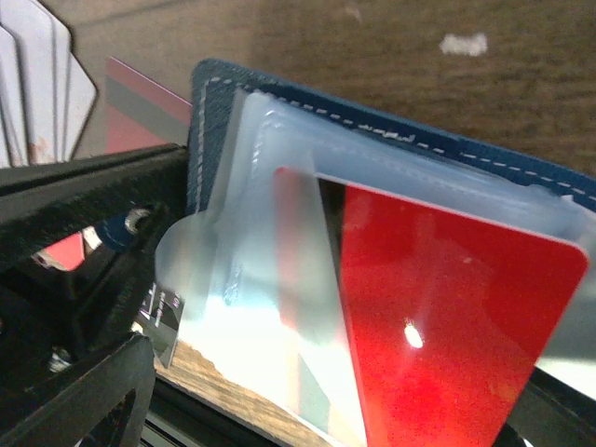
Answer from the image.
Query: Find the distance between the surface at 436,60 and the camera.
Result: Approximately 3.0in.
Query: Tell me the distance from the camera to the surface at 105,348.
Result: Looks like 3.2in.
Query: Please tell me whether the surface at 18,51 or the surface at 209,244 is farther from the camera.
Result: The surface at 18,51 lies farther out.
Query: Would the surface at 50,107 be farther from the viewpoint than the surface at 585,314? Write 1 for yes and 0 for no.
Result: 1
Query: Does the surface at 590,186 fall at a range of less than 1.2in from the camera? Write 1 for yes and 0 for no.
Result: 0
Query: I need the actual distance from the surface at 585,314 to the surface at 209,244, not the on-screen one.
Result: About 3.4in, straight-line.
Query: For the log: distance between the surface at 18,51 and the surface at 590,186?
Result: I get 8.3in.
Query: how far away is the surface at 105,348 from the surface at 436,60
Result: Close to 3.8in.
